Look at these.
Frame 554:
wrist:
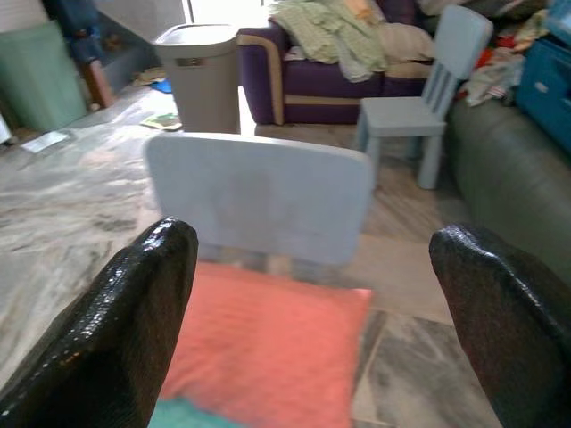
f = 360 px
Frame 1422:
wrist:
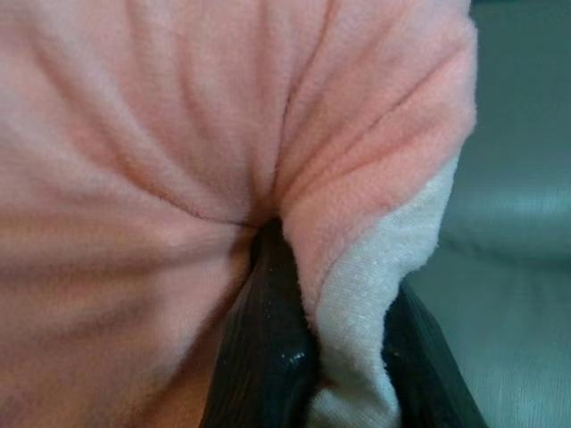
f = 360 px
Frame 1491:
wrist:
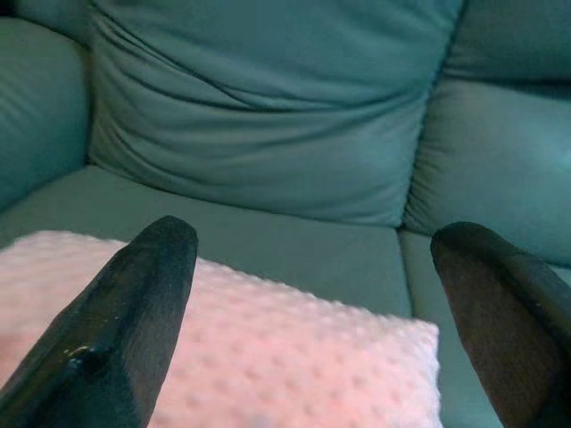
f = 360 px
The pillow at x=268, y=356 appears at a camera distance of twenty-five centimetres.
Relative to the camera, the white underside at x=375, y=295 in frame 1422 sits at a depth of six centimetres.
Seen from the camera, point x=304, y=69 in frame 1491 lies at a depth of forty-eight centimetres.
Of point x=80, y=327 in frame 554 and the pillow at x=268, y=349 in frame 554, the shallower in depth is point x=80, y=327 in frame 554.
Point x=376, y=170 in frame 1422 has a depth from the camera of seven centimetres.
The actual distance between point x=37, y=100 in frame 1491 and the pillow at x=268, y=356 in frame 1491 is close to forty-nine centimetres.
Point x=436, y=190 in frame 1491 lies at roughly fifty-five centimetres from the camera.
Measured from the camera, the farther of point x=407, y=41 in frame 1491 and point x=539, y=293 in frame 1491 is point x=407, y=41 in frame 1491.
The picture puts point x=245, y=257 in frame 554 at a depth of sixty-five centimetres.
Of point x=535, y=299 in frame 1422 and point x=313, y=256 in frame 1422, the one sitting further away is point x=535, y=299 in frame 1422.
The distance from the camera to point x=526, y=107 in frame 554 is ninety-nine centimetres.
